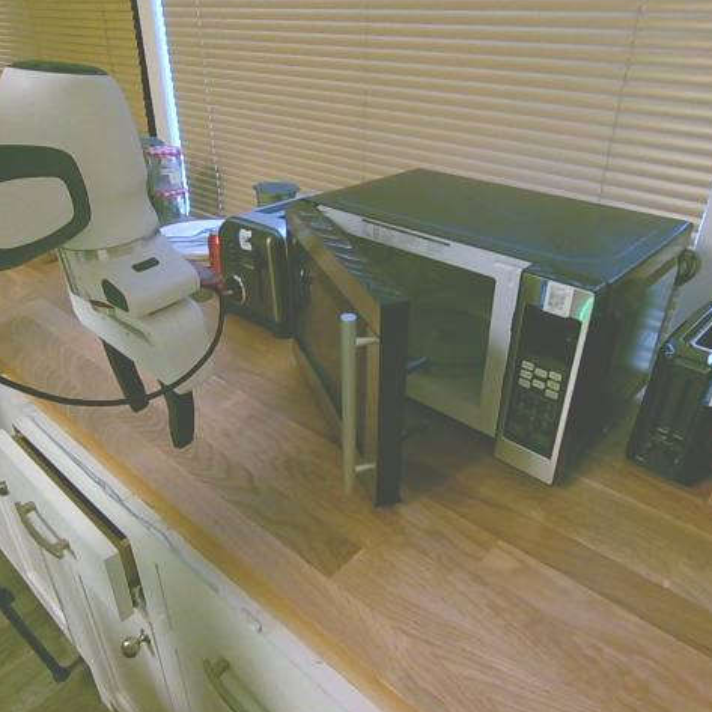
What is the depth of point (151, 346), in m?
0.504
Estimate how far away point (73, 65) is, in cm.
41.7
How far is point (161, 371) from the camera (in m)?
0.510
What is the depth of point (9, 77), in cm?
40.7
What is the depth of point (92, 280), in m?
0.478
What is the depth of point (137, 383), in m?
0.634
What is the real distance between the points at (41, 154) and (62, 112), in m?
0.037
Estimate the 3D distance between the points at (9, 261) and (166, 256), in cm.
12.0
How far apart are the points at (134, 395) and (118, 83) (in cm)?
31.7
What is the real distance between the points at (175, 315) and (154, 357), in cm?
5.0
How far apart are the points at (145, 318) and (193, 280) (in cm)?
4.9
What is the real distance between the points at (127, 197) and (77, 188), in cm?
4.8
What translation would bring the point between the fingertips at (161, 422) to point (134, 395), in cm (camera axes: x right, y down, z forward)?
-3.2, -2.8, 1.1
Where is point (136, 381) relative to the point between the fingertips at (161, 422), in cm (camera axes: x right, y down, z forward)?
-2.9, -4.3, 0.6
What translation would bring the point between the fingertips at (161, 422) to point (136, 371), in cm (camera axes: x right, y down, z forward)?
-2.7, -5.4, 0.1
